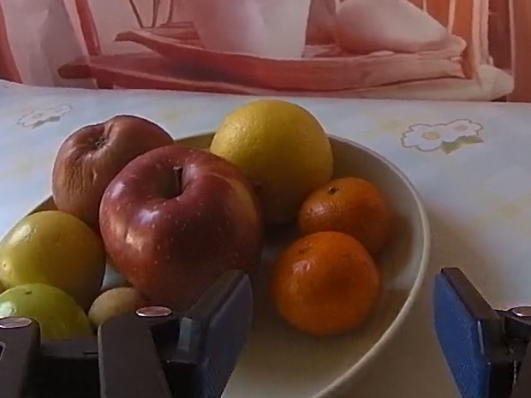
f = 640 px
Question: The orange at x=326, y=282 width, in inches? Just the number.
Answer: 1.5

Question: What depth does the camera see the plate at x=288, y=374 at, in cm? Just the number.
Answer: 21.0

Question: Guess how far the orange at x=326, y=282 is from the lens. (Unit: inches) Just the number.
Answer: 8.5

